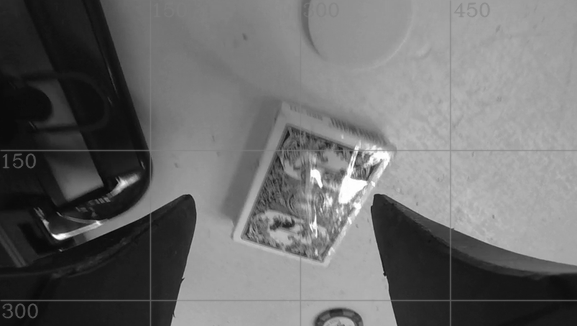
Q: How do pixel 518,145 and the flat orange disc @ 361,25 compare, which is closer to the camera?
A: the flat orange disc @ 361,25
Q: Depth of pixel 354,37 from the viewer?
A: 15.1 cm
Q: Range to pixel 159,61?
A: 15.9 cm
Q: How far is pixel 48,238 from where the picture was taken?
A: 15.7 cm
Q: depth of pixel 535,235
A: 21.4 cm
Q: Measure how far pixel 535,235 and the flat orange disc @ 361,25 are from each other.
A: 19.1 cm
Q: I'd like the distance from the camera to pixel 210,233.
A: 21.2 cm
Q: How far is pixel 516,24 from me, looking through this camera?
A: 15.1 cm
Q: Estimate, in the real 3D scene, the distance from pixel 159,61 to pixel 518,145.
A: 20.8 cm
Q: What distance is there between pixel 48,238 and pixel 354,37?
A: 18.6 cm
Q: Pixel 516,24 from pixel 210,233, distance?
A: 21.2 cm
